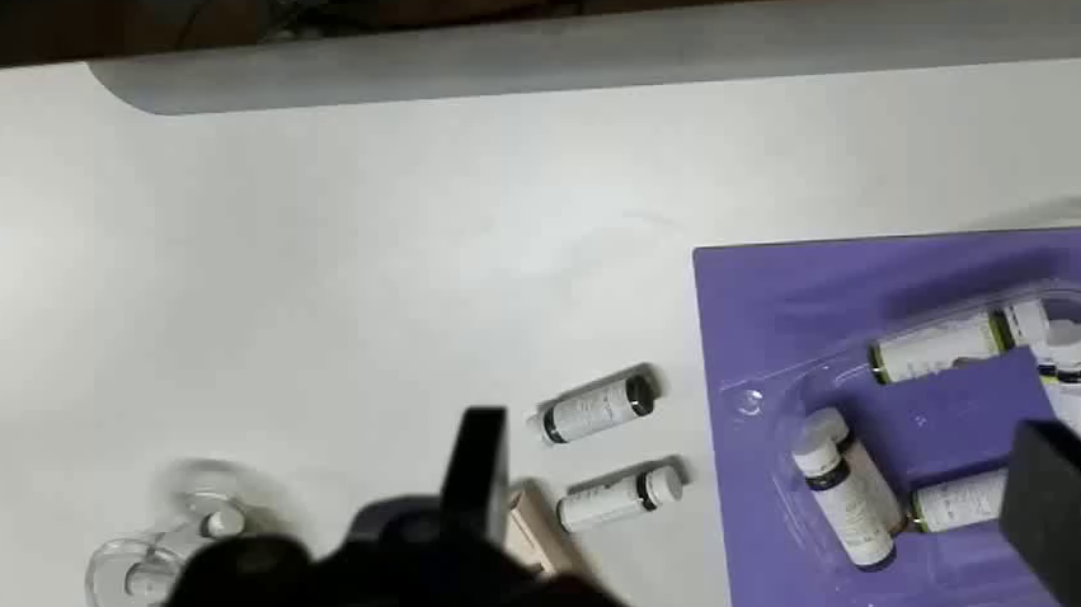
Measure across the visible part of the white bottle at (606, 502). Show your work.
Physical size ≈ 8.3 cm
Opposite edges: (557, 518), (680, 480)
Size in the image = sqrt((680 - 557)^2 + (518 - 480)^2) = 129 px
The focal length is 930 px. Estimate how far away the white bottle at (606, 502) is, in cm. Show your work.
Distance from the camera = focal length * physical size / size in the image = 930 * 8.3 / 129 = 59.8 cm
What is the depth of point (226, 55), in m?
0.543
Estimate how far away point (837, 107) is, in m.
0.455
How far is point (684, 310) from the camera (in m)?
0.522
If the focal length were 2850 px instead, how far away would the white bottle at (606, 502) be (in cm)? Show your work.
Distance from the camera = focal length * physical size / size in the image = 2850 * 8.3 / 129 = 183.4 cm
